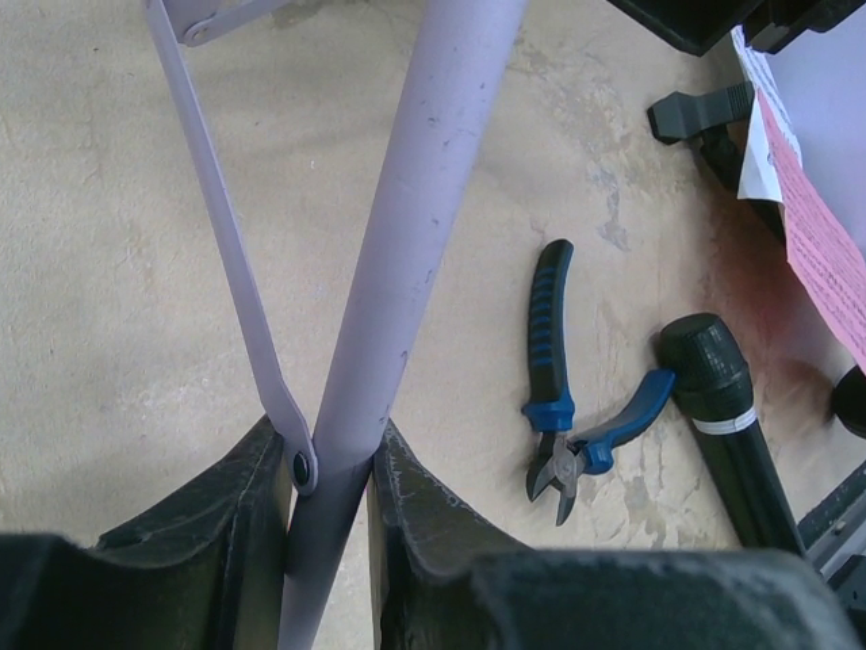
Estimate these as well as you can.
Pulled directly away from the camera, would the black microphone at pixel (697, 351) lead the way ahead of the lilac tripod leg at pixel (466, 37)? yes
When laying out callouts, which side of the black microphone at pixel (697, 351), right or left, is farther from the gripper? right
A list sorted from nearest to farthest from the camera puts the lilac tripod leg at pixel (466, 37) before the black microphone at pixel (697, 351). Is that order correct or wrong? correct
Suppose the picture is mirrored top-to-bottom. Is the black microphone at pixel (697, 351) then to the right or left of the lilac tripod leg at pixel (466, 37)? right
